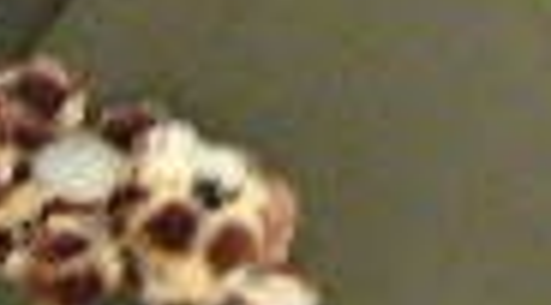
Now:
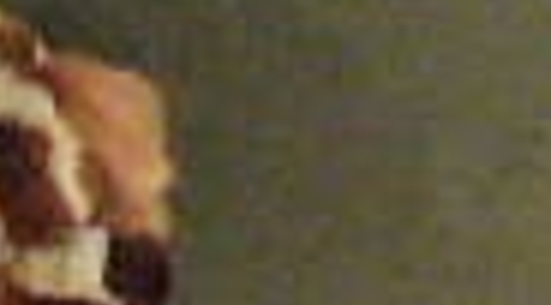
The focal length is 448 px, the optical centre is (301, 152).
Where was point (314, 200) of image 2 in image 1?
[338, 262]
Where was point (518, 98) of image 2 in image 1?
[461, 226]
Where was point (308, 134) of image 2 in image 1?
[341, 227]
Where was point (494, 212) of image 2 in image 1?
[435, 291]
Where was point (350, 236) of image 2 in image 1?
[352, 285]
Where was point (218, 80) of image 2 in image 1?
[303, 192]
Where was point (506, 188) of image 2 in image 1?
[445, 278]
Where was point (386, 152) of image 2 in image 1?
[378, 244]
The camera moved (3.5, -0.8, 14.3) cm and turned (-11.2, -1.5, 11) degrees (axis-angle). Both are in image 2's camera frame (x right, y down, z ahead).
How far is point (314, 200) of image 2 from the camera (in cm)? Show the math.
In image 1: (338, 262)
Lens distortion: small
With the camera's turn undone = (338, 262) rotated by (11.2, 1.5, -11) degrees = (360, 163)
Disparity in x = 360 − 314 = 46 px
Pixels from centre = 360 − 301 = 59 px
Depth = (focal length × move right − pixels from centre × move ahead) ÷ disparity = (448 × 3.5 − 59 × 14.3) ÷ 46 = (1568 − 843.7) ÷ 46 = 724.3 ÷ 46 = 15.7 cm
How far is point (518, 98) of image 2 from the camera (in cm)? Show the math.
In image 1: (461, 226)
Lens distortion: too large to triangulate
Depth ≈ 20.6 cm
